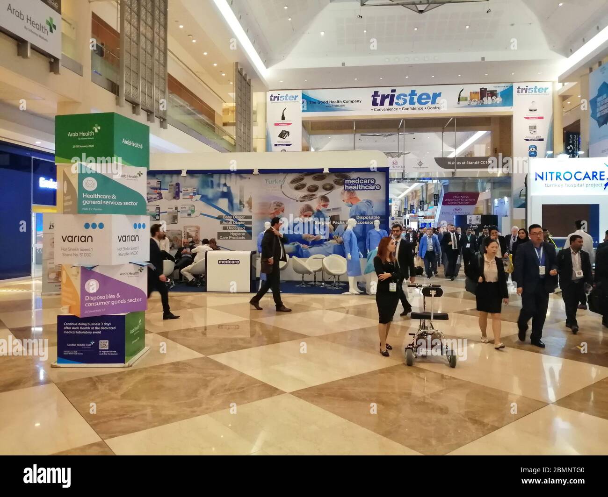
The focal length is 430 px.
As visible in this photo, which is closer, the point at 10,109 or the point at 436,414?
the point at 436,414

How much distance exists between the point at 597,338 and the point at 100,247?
6.12 meters

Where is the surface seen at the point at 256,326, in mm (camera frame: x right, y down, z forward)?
(-675, 1114, 6152)

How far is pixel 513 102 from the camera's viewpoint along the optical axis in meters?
17.3

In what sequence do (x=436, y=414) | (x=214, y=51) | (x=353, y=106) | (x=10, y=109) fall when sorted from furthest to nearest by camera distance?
(x=353, y=106) → (x=214, y=51) → (x=10, y=109) → (x=436, y=414)

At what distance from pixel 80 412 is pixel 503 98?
18.5 meters

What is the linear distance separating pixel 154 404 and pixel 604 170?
11.8 metres

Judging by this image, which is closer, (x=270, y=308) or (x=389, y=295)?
(x=389, y=295)

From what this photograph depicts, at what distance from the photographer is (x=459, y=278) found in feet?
43.2

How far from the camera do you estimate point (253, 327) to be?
609 centimetres

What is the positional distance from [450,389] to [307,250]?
290 inches

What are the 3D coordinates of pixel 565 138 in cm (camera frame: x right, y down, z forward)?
(1182, -500, 1955)

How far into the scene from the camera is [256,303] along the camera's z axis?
7492 mm

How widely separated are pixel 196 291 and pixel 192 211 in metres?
2.43

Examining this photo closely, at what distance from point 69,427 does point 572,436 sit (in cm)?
335

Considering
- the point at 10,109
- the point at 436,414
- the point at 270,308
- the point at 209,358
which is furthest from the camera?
the point at 10,109

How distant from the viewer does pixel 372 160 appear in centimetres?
1052

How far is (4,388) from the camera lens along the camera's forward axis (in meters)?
3.69

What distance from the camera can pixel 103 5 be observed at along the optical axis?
33.0 ft

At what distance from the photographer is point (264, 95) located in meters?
19.3

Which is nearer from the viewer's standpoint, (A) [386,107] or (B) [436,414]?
(B) [436,414]

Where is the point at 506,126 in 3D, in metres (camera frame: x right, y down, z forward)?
(8.59, -5.18, 18.38)

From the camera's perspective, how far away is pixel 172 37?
1394 centimetres
